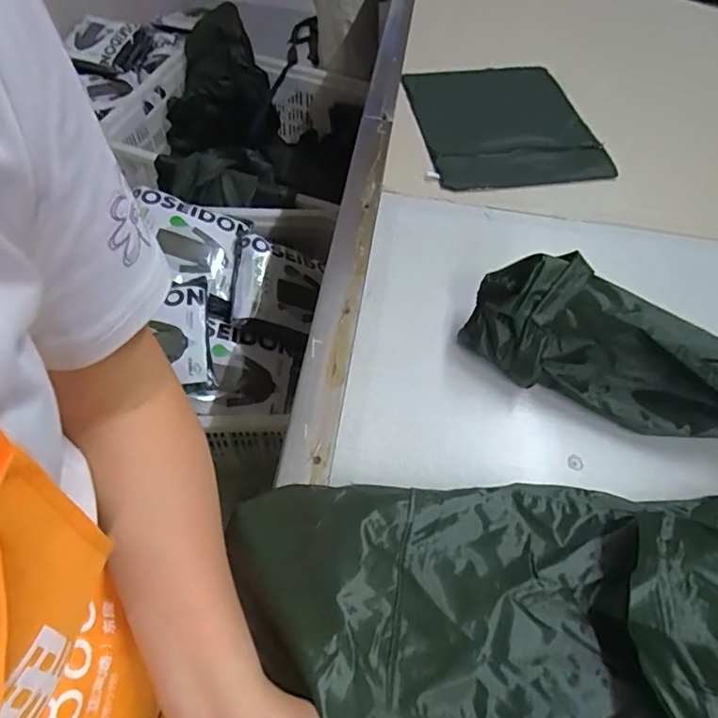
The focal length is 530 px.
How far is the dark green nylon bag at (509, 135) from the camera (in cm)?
84.6
